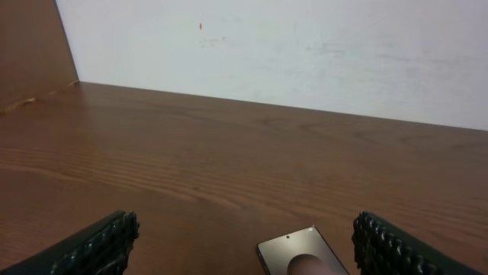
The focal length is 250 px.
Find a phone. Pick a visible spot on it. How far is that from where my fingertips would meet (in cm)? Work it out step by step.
Where the fingertips would meet: at (243, 225), depth ~ 9.5 cm
Phone: at (297, 253), depth ~ 26.4 cm
Ahead = object depth - fingertip depth = 26.4 - 9.5 = 16.9 cm
Right of the fingertips ~ 5.6 cm
Down from the fingertips ~ 9.0 cm
Straight-line distance = sqrt(ahead**2 + right**2 + down**2) = sqrt(16.9**2 + 5.6**2 + 9.0**2) = 19.9 cm
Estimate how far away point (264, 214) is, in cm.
32.1
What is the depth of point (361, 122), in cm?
57.8
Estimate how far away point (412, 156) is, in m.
0.47
